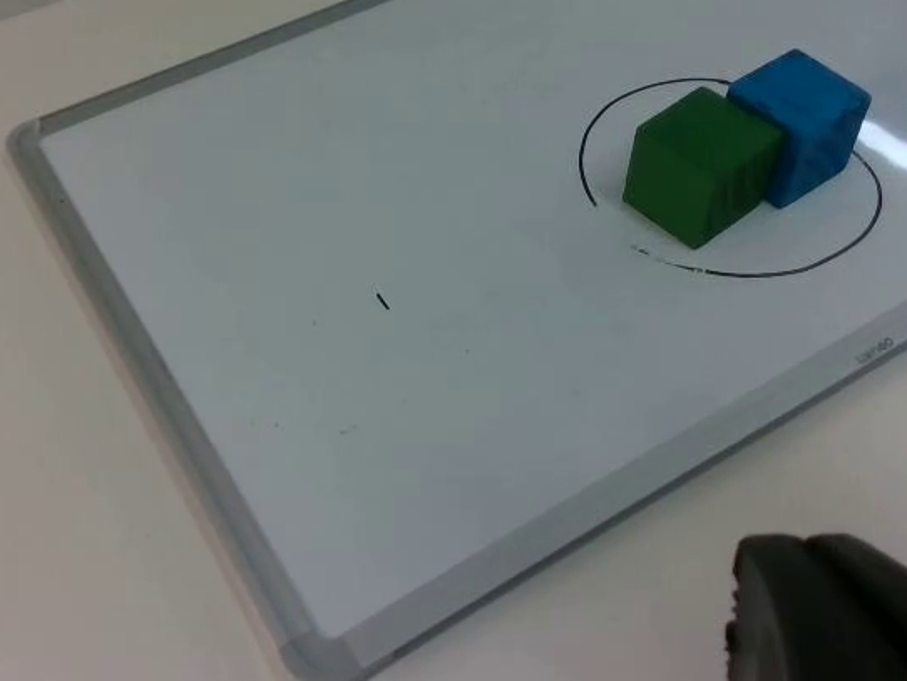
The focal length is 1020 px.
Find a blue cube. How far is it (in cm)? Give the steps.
Position in the image: (807, 119)
Endpoints: (772, 62), (834, 176)
Apparent span = sqrt((834 - 772)**2 + (176 - 62)**2) = 130 px
True span ~ 6.8 cm
Depth = focal length * true span / apparent span = 1020 * 6.8 / 130 = 53.4 cm
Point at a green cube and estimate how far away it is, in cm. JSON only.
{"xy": [700, 166], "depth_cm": 48.1}
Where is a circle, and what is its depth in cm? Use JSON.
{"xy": [762, 266], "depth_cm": 50.5}
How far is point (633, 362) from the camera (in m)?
0.473
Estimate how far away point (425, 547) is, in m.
0.420
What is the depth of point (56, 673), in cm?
39.6
